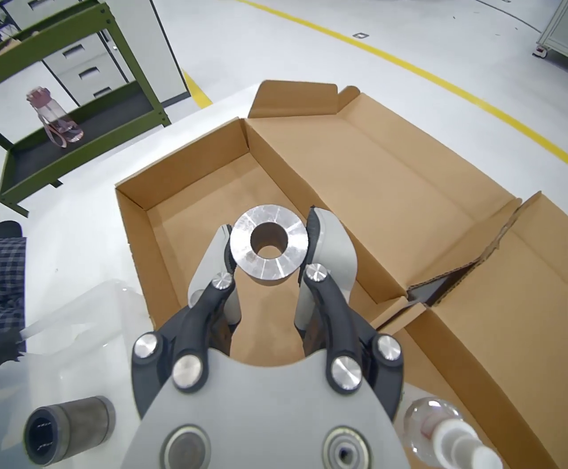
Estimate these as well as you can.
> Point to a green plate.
Not in the image.
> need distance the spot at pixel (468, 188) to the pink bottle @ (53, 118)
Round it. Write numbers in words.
One hundred twenty-nine centimetres.
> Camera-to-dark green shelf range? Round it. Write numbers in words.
Ninety centimetres.
